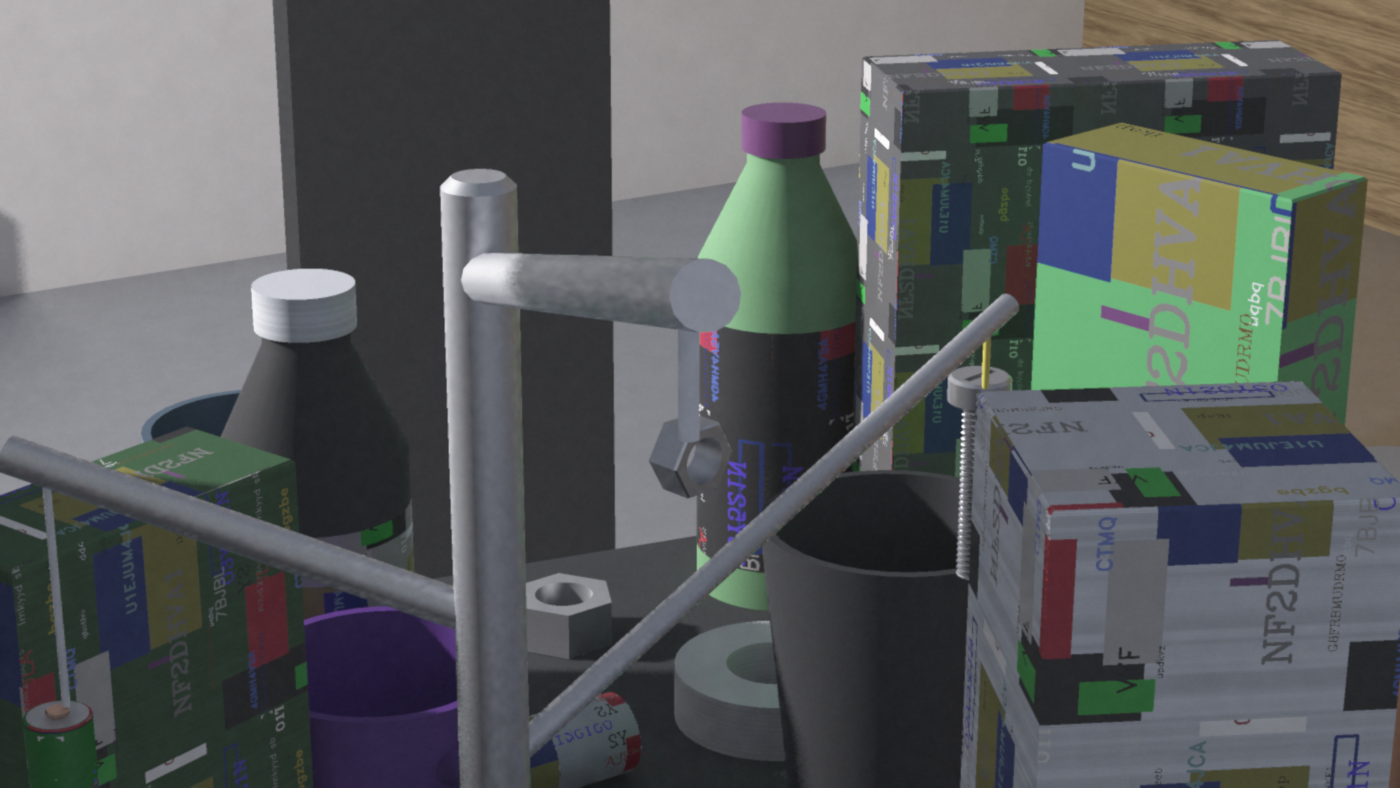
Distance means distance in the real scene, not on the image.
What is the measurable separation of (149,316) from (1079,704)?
350.5 centimetres

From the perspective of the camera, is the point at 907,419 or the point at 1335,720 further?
the point at 907,419

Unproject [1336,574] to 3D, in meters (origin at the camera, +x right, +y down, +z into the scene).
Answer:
(0.122, 0.034, 0.494)

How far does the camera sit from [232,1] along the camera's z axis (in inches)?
158.40

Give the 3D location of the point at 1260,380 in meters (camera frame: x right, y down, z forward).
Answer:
(0.165, -0.004, 0.762)

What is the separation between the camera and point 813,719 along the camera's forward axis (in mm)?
741

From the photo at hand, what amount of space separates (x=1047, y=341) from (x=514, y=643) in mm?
353

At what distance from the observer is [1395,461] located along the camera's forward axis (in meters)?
0.727

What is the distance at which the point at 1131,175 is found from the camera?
2.556 ft

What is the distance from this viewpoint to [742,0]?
450.4 cm

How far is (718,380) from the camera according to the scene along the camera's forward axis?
3.037 ft

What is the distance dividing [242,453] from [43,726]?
0.399ft

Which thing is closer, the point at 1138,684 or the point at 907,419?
the point at 1138,684

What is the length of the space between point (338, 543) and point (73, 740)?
0.221 meters

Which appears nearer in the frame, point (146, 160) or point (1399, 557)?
point (1399, 557)

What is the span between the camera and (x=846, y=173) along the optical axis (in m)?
4.666

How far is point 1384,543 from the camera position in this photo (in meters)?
0.493

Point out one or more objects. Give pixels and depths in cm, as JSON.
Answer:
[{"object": "bottle", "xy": [777, 331], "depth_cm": 90.9}]
